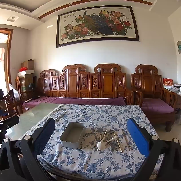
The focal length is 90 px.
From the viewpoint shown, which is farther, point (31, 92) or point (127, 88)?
point (31, 92)

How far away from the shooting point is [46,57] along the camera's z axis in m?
1.939

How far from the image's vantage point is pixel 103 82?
1669mm

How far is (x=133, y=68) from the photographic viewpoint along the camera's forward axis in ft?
5.120

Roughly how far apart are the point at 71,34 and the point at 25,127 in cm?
193.4

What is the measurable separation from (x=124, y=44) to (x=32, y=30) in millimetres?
2723

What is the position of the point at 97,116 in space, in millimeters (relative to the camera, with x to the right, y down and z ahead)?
(66, 242, 793)

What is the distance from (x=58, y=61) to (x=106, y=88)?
124.2 cm

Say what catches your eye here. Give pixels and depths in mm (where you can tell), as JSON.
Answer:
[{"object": "blue-flowered tablecloth", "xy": [98, 112], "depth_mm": 876}, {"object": "glass-topped table", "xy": [34, 114]}, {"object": "empty grey metal tray", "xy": [72, 134], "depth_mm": 551}, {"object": "white spoon", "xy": [102, 144], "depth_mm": 411}]

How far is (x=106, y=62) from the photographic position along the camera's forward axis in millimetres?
1668

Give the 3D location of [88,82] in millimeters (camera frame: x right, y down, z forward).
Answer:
(-34, -152, 1736)

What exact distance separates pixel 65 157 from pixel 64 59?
1.876 m

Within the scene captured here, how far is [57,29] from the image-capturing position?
1700 mm

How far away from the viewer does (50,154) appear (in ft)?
1.202

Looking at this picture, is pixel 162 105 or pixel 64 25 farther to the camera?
pixel 64 25

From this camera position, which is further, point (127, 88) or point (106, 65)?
point (106, 65)

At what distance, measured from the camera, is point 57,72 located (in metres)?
1.952

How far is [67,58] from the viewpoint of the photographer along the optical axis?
1.827 m
